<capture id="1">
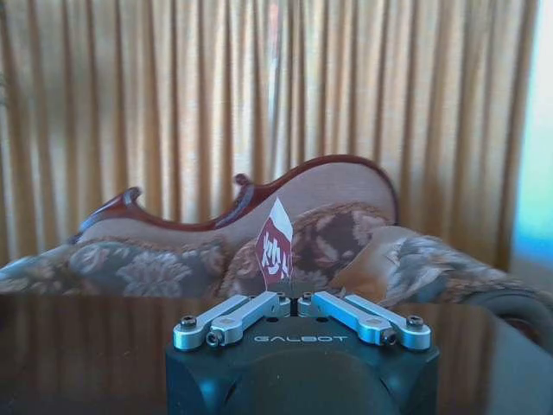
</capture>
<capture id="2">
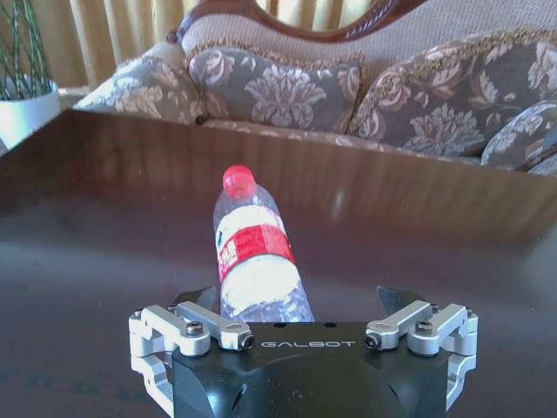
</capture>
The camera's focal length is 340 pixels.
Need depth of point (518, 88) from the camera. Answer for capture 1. Around 2.16 m
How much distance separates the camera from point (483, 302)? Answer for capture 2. Around 0.31 m
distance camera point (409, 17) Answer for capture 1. Around 2.15 m
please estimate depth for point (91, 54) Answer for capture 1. Around 2.15 m
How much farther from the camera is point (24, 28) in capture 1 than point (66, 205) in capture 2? 1.77 m
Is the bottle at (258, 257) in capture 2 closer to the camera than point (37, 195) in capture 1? Yes
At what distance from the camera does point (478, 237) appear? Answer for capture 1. Around 2.31 m
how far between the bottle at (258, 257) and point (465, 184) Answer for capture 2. Around 0.35 m
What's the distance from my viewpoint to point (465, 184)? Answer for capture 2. Around 0.46 m
